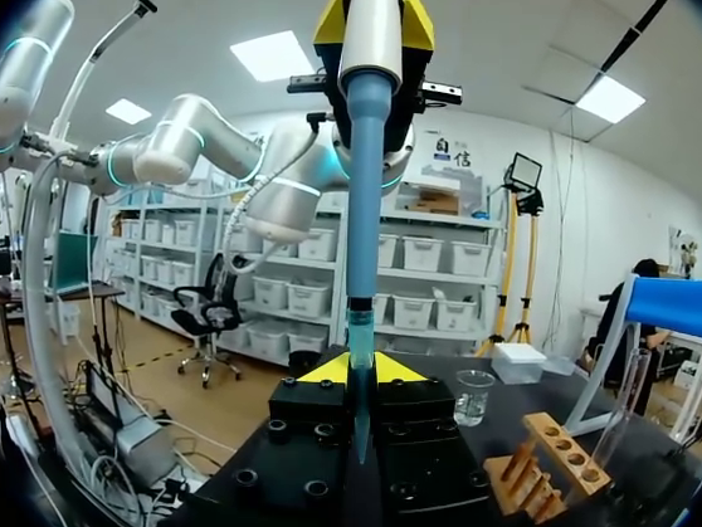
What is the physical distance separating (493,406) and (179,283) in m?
2.75

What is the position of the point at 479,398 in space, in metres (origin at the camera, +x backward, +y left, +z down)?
(-0.334, -0.194, 0.208)

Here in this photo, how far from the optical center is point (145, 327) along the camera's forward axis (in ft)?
7.55

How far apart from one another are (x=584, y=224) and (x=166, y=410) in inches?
153.81

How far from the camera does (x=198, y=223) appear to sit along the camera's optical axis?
90.87 inches

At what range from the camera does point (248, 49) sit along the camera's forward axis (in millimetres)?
1535

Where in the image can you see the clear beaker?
[472, 396]

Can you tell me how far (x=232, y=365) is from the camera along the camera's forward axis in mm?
1829

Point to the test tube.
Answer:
(359, 399)

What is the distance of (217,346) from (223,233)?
1.07 metres

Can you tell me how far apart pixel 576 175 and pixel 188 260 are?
14.616ft

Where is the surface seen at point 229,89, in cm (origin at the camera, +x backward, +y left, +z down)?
(-220.7, 134.4, -186.2)

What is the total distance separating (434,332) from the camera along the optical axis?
1.80 m

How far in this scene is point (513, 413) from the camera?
0.36 metres

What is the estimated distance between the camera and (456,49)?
1.40m

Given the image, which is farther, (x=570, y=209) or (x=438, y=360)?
(x=570, y=209)

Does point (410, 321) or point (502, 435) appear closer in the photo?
point (502, 435)

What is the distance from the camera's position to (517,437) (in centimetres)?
28.6

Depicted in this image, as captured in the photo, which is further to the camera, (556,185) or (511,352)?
(556,185)
